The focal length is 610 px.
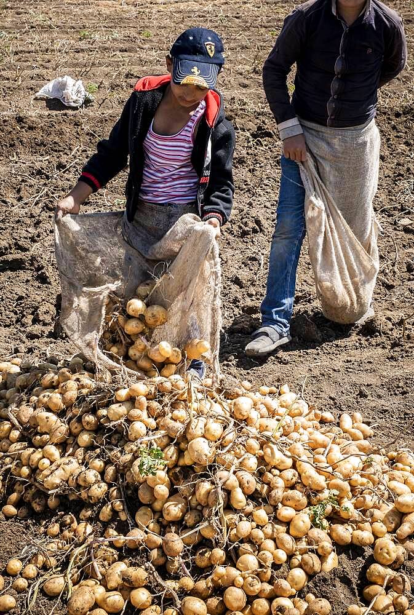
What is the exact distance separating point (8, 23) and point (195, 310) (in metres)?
7.29

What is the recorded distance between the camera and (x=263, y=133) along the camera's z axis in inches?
231

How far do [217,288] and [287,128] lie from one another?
1323 mm

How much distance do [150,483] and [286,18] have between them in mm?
2773

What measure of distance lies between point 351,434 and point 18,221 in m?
3.13

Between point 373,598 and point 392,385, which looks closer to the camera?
point 373,598

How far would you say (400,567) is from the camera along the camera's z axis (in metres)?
2.45

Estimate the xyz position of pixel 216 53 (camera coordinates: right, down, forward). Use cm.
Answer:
(4, -116, 279)

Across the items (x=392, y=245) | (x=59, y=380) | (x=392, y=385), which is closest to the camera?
(x=59, y=380)

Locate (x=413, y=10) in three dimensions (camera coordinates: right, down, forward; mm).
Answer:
(2902, -4167, 8602)

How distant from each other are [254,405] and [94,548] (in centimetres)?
99

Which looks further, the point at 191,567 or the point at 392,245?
the point at 392,245

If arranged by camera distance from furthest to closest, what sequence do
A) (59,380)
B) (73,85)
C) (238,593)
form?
(73,85) → (59,380) → (238,593)

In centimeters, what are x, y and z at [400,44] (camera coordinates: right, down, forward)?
(113, -153, 357)

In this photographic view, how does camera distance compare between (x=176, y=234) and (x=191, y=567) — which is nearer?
(x=191, y=567)

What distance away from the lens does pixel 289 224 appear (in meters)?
3.83

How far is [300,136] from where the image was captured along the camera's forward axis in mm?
3693

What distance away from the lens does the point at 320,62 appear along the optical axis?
354cm

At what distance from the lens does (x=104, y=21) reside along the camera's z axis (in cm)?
866

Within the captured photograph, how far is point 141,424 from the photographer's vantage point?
2.51 metres

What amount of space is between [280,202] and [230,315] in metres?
0.90

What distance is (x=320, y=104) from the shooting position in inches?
145

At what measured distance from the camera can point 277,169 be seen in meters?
5.64
